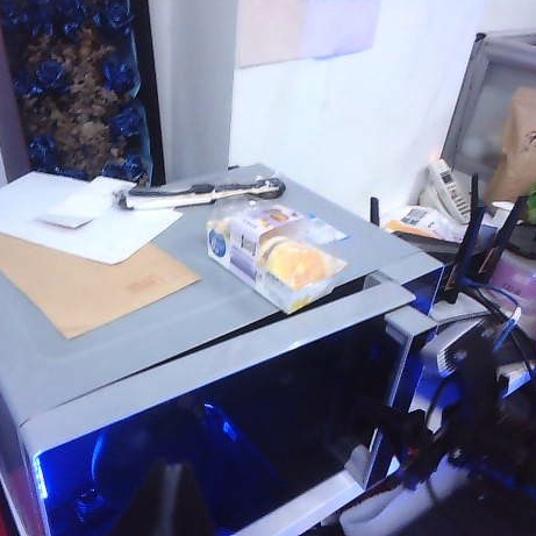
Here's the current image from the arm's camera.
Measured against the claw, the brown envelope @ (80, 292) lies left.
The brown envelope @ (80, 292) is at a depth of 48.2 centimeters.
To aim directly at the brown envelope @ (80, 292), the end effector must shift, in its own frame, down.
